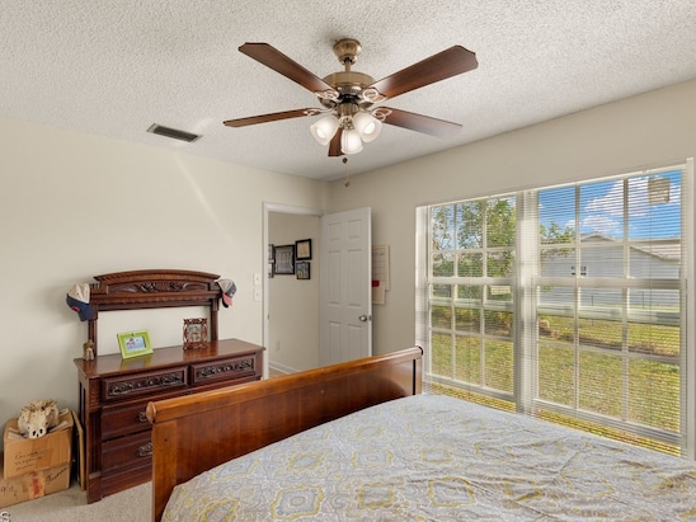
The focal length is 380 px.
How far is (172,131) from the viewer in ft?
9.48

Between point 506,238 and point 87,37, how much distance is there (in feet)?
9.86

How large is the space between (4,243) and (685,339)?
437cm

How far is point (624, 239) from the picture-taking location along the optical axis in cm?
260

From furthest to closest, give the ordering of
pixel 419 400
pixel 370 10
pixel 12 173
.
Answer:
pixel 12 173, pixel 419 400, pixel 370 10

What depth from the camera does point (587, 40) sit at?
1.85 m

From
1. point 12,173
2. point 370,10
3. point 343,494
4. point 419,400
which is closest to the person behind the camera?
point 343,494

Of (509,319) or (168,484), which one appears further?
(509,319)

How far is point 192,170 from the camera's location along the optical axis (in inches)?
137

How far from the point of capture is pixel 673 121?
7.69ft

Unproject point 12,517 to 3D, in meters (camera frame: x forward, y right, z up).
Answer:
(2.11, -1.95, -1.48)

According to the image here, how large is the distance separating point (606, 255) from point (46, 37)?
11.2ft

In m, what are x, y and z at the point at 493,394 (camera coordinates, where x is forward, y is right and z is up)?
(3.18, 1.18, -1.09)

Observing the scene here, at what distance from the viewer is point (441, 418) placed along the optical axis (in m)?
1.87

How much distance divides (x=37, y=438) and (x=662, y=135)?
4241 mm

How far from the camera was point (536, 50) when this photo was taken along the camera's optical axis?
1916 mm

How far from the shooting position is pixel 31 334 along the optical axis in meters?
2.63

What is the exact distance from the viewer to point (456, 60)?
142 centimetres

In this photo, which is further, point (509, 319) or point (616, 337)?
point (509, 319)

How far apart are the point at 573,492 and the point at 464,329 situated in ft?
7.16

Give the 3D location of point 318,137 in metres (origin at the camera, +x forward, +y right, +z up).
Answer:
(1.79, -0.14, 0.57)

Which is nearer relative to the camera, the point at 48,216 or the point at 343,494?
the point at 343,494

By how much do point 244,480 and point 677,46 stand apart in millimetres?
2707
